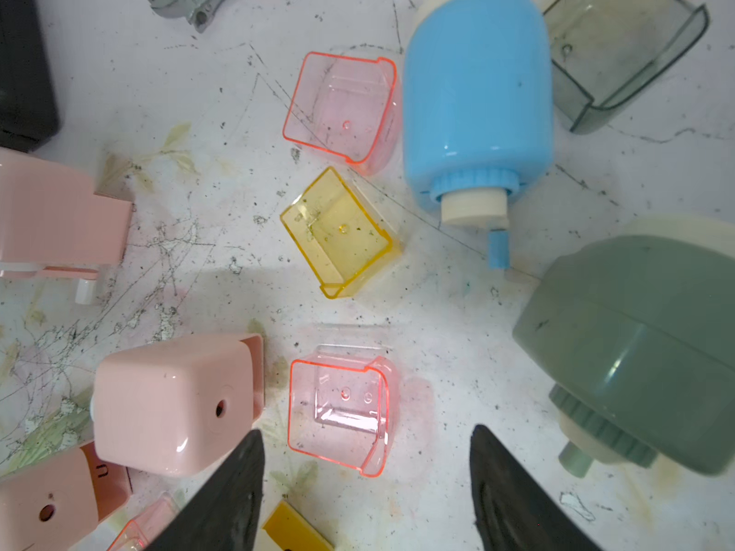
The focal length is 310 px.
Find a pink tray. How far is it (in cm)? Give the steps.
Location: (339, 410)
Endpoints: (339, 463), (346, 346)
Span in pixels = √((346 − 339)² + (463 − 346)²) = 117 px
Actual span ≈ 7.4 cm
Depth = focal length × actual span / span in pixels = 310 × 7.4 / 117 = 19.6 cm
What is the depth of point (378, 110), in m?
0.202
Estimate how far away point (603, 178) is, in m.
0.167
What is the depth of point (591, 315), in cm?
10.6
